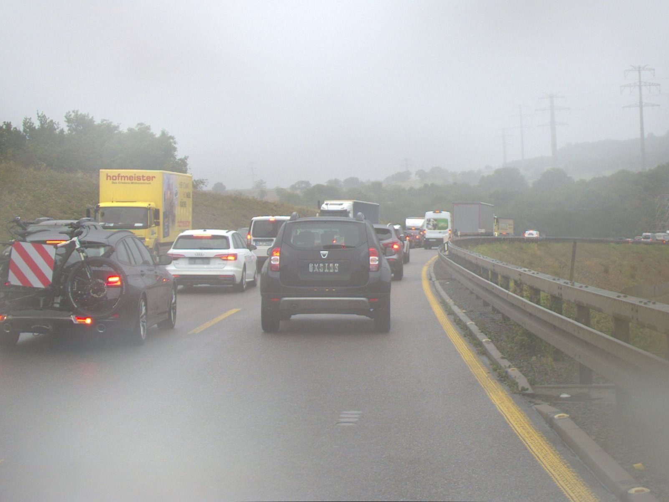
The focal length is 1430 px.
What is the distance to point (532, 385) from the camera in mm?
15901

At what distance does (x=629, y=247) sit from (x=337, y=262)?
15.0 feet

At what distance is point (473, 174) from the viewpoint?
1599cm

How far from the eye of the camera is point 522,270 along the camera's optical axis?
628 inches

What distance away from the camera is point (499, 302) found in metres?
16.0

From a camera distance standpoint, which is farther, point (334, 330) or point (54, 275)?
point (334, 330)

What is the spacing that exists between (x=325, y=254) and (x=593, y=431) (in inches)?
367

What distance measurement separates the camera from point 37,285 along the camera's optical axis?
1600 centimetres

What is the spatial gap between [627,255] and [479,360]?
6.59 feet

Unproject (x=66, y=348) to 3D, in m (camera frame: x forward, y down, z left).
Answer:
(16.01, 1.07, 2.99)

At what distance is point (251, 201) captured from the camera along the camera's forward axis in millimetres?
18945

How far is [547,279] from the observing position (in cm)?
1596

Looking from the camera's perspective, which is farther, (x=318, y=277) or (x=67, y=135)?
(x=318, y=277)

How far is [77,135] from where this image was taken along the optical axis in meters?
16.0

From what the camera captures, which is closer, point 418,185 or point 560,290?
point 560,290

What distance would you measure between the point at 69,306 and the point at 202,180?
2.04 m

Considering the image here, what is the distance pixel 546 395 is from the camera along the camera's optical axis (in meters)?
15.9

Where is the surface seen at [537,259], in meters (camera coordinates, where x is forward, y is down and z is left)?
(15.97, 0.10, -2.26)

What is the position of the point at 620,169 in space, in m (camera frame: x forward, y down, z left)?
(15.80, -0.90, -3.16)

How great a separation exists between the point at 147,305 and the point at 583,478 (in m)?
9.03

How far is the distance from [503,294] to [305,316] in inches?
156
